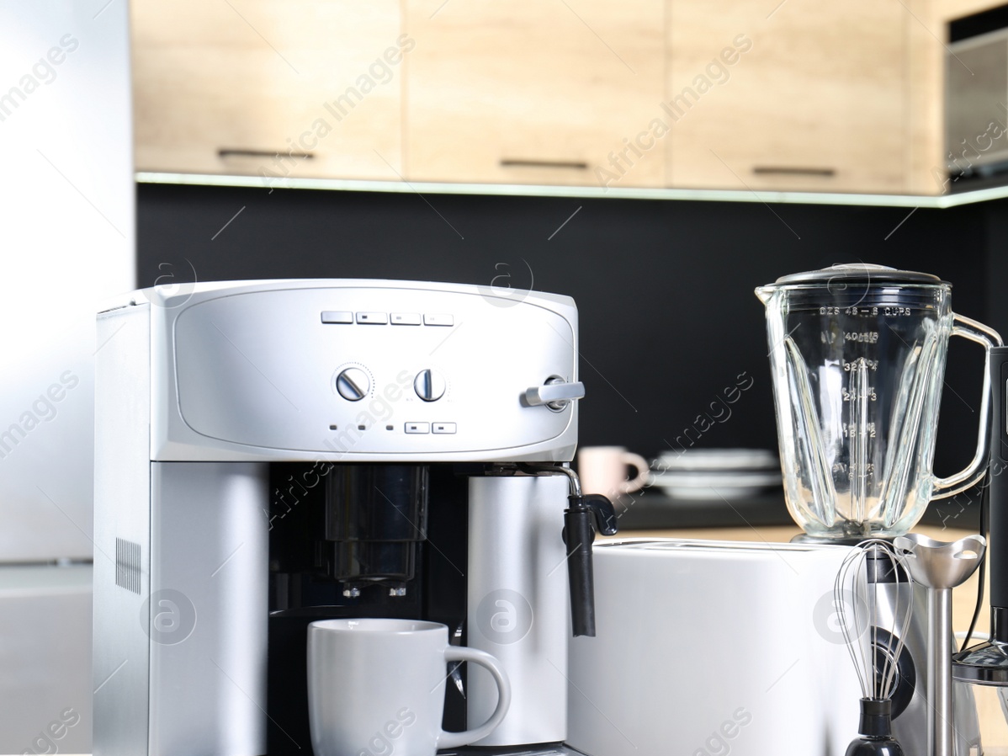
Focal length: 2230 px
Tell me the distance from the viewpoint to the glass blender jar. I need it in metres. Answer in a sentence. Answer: The z-distance from the camera to the glass blender jar is 1.74 m.
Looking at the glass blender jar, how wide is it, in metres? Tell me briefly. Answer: The glass blender jar has a width of 0.17 m.
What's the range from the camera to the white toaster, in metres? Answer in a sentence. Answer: From the lens, the white toaster is about 1.51 m away.
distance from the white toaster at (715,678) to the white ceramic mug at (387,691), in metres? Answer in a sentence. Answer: The distance of the white toaster at (715,678) from the white ceramic mug at (387,691) is about 0.23 m.
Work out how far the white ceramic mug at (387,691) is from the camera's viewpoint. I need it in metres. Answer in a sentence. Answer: Relative to the camera, the white ceramic mug at (387,691) sits at a depth of 1.43 m.
